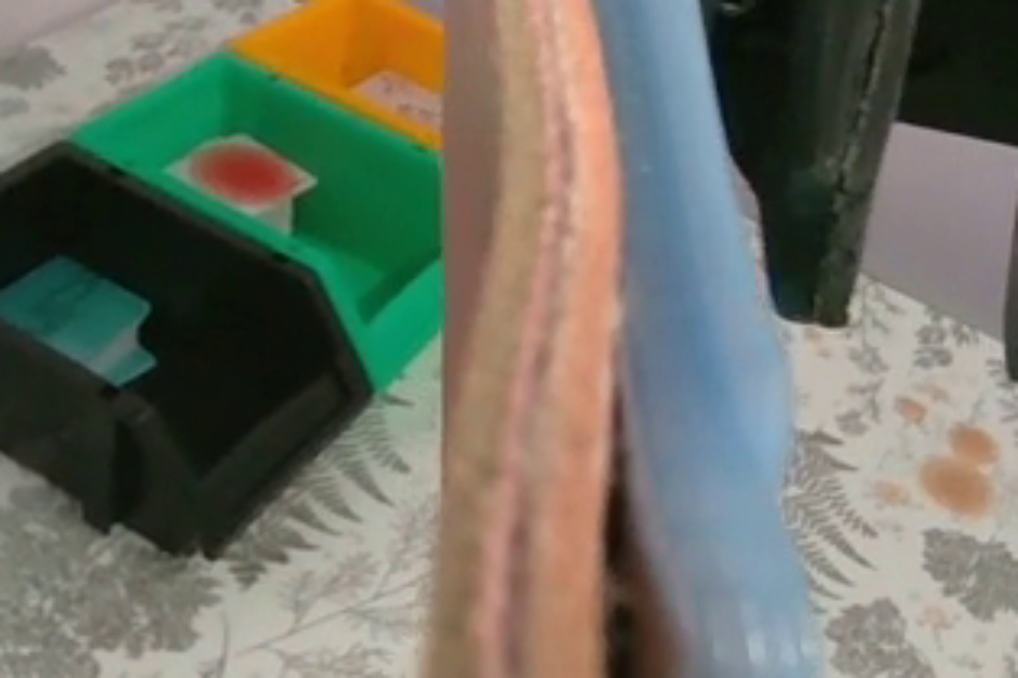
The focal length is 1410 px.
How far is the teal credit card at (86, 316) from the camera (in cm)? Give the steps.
True size: about 6.7 cm
Endpoints: (22, 280), (151, 354)
Size in pixels = sqrt((151 - 22)^2 + (354 - 280)^2) = 149 px
Depth = focal length * true size / size in pixels = 1410 * 6.7 / 149 = 63.4 cm
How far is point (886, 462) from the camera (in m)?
0.732
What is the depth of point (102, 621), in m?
0.544
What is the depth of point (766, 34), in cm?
12.6
